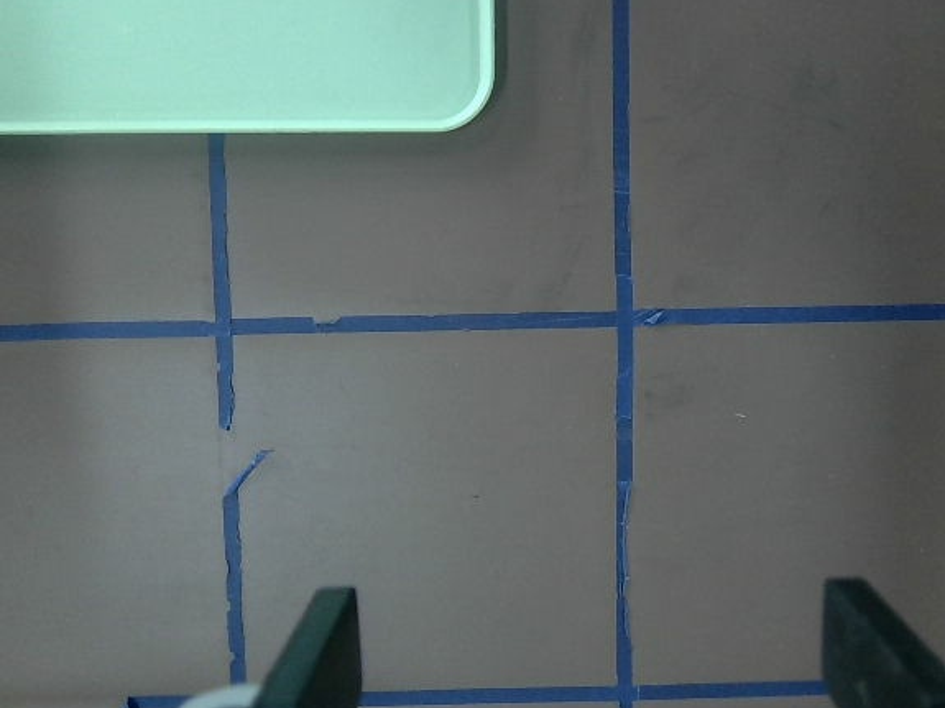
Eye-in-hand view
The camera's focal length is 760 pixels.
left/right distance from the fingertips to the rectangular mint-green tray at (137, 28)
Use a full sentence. The left/right displacement of the rectangular mint-green tray relative to the tool tip is 24.3 centimetres left.
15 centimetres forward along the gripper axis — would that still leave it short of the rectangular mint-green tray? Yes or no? yes
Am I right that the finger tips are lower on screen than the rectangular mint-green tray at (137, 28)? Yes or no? Yes.
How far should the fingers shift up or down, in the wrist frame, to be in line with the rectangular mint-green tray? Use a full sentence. In the tool frame, the up-or-down offset from the tool line to the rectangular mint-green tray is 20.1 centimetres up.
